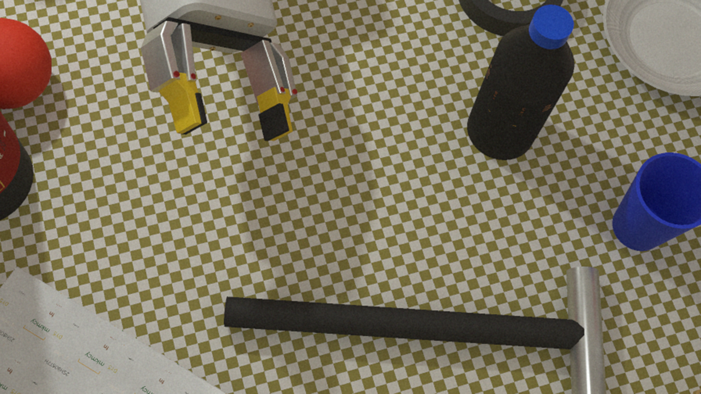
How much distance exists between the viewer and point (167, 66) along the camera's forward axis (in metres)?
0.60

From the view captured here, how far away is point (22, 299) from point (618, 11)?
0.59 metres

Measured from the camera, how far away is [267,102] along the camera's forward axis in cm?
69.2

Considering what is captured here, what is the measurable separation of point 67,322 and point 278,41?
0.32m

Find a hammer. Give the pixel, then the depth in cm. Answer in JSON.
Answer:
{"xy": [451, 325], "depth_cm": 69.7}

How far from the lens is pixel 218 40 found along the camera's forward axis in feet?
2.20

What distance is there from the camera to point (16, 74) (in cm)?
72.1

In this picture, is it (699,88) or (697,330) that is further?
(699,88)

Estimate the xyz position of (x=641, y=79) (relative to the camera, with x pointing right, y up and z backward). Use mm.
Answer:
(267, 108, -799)

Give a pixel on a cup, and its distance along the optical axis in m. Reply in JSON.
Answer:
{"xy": [664, 197], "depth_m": 0.750}

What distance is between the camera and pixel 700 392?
27.88 inches

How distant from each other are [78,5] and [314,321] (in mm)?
381

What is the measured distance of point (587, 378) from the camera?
687mm

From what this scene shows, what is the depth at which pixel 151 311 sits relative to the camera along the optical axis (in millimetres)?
712

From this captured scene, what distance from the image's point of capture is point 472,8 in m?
0.82

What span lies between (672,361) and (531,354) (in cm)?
11.8

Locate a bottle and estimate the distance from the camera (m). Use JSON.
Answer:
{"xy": [523, 84], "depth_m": 0.670}

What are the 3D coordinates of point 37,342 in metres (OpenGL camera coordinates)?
(-0.235, -0.109, -0.655)

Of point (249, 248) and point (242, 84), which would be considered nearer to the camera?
point (249, 248)

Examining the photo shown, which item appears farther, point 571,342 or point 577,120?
point 577,120
